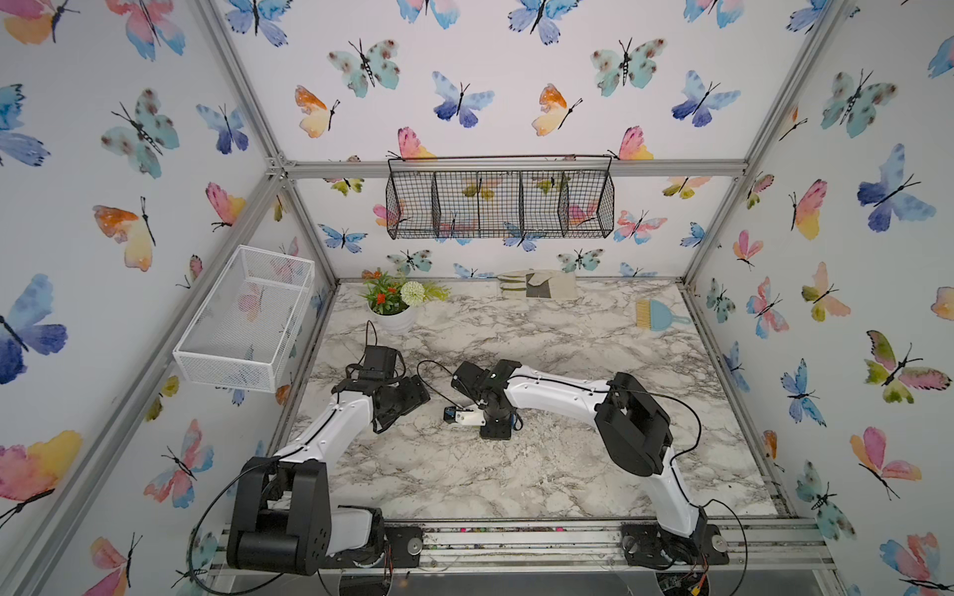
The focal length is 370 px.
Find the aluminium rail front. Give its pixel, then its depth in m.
(598, 542), 0.766 m
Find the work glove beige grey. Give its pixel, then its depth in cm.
(554, 284), 122.5 cm
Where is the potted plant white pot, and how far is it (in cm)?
(403, 321), 104.7 cm
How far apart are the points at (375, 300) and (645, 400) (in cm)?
70.4
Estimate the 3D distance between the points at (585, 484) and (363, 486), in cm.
49.5
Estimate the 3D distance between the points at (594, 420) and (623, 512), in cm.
42.2
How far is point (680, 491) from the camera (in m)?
0.593
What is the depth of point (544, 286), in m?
1.217
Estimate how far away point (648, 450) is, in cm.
52.5
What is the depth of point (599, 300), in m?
1.187
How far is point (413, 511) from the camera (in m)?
0.802
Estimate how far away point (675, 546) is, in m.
0.650
